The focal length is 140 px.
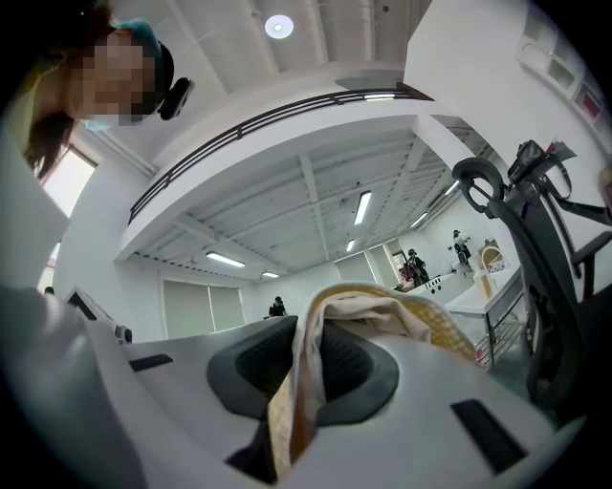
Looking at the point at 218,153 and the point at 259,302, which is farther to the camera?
the point at 259,302

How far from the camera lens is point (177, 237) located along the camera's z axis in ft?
6.946

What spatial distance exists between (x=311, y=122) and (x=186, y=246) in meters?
3.096

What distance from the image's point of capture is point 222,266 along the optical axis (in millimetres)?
3984

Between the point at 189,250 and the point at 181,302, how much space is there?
1.544 metres

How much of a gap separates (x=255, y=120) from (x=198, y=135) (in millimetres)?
1411

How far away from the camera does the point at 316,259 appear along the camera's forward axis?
5.803 m

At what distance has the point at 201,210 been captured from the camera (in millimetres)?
1848

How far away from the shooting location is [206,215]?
1974 mm

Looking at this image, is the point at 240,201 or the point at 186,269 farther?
the point at 186,269

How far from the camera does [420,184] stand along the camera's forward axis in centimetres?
291.6

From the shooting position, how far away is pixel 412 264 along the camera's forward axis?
3311 mm

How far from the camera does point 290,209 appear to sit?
2.563 metres

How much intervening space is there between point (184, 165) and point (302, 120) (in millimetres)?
2086

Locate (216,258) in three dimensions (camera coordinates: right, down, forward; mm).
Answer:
(-1850, 262, 2665)

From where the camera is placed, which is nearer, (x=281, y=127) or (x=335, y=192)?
(x=281, y=127)

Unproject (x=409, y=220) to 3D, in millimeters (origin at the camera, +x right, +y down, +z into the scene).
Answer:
(3931, -977, 4838)
